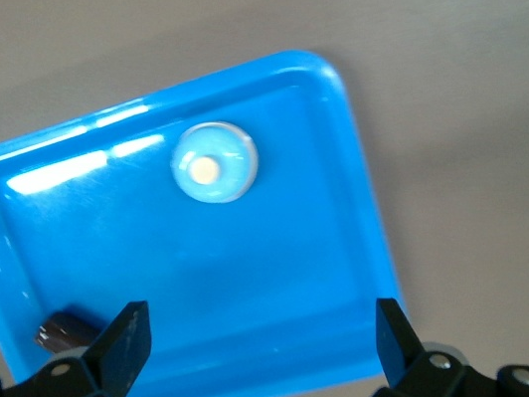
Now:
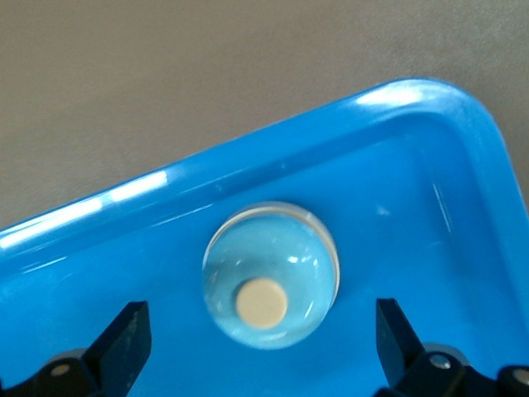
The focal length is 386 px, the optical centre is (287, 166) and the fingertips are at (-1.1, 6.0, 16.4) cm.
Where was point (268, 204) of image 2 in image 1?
[215, 122]
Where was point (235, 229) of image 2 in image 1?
[192, 132]
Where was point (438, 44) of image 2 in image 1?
[319, 30]
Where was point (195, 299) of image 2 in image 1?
[170, 178]
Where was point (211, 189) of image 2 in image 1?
[179, 109]
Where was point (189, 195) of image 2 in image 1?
[165, 112]
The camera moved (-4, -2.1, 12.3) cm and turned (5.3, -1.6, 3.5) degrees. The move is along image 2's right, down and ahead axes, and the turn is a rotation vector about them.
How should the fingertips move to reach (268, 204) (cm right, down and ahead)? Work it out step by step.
Match in image 1: (215, 122)
Lens distortion: small
With the camera's turn undone = (215, 122) rotated by (-5.3, 1.6, -3.5) degrees = (225, 162)
Disparity in x = 225 - 268 = -43 px
Pixels from centre = 225 - 287 = -62 px
Depth = (focal length * move right - pixels from centre * move ahead) / disparity = (386 * (-4) - (-62) * 12.3) / (-43) = (-1544 - (-762.6)) / (-43) = -781.4 / (-43) = 18.2 cm
Right of the camera = (x - centre x) * depth / focal length = (268 - 287) * 18.2 / 386 = -0.9 cm
Down from the camera = (y - centre y) * depth / focal length = (204 - 166) * 18.2 / 386 = 1.8 cm
From the fingertips = (right, down, depth) - fingertips = (-0.9, 1.8, 18.2) - (-1.1, 6.0, 16.4) = (0.2, -4.2, 1.8) cm
Would closing now pinch that exact spot? no
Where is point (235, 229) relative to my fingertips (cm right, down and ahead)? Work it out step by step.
Match in image 1: (192, 132)
Lens distortion: small
With the camera's turn undone = (192, 132) rotated by (-5.3, 1.6, -3.5) degrees = (203, 173)
Disparity in y = 173 - 229 = -56 px
Pixels from centre = 173 - 166 = 7 px
Depth = (focal length * move down - pixels from centre * move ahead) / disparity = (386 * (-2.1) - 7 * 12.3) / (-56) = (-810.6 - 86.1) / (-56) = -896.7 / (-56) = 16.0 cm
Right of the camera = (x - centre x) * depth / focal length = (235 - 287) * 16.0 / 386 = -2.2 cm
Down from the camera = (y - centre y) * depth / focal length = (229 - 166) * 16.0 / 386 = 2.6 cm
From the fingertips = (right, down, depth) - fingertips = (-2.2, 2.6, 16.0) - (-1.1, 6.0, 16.4) = (-1.1, -3.4, -0.4) cm
Would closing now pinch that exact spot? no
